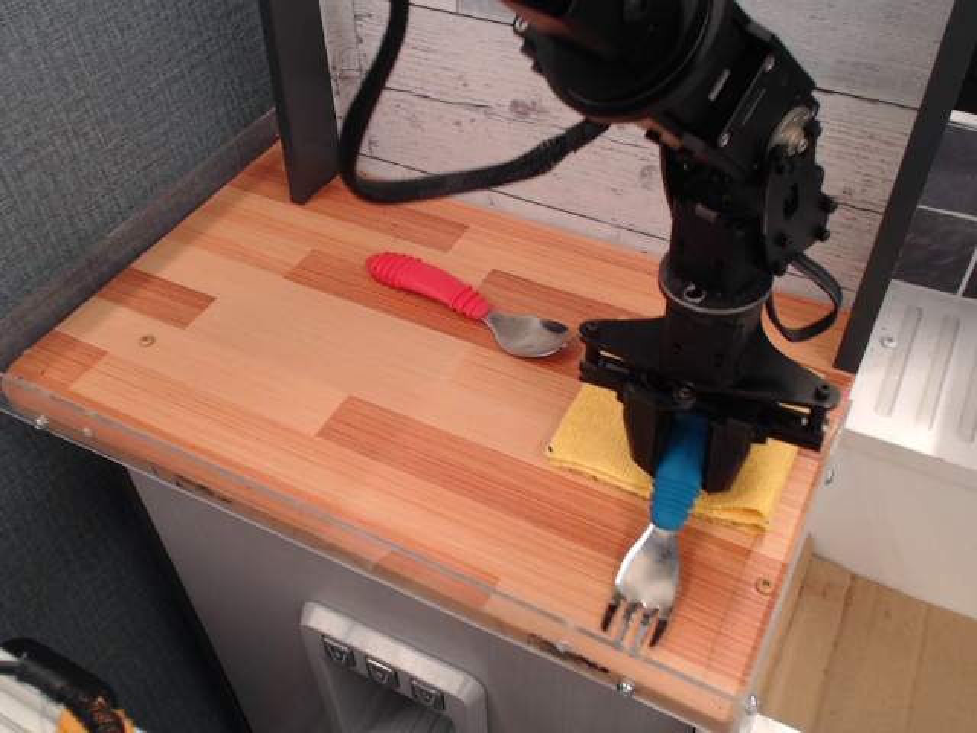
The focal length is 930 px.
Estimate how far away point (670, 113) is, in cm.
23.8
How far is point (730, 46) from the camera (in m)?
0.239
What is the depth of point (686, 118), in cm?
24.2
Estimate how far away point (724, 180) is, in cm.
31.1
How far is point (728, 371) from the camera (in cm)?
34.7
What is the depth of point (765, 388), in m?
0.351
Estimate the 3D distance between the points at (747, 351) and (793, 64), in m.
0.134
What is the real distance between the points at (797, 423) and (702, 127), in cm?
15.2
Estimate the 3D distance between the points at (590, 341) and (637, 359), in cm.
2.1
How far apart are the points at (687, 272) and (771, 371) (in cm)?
6.1
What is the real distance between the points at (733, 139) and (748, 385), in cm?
12.5
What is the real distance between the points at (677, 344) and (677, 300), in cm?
2.9
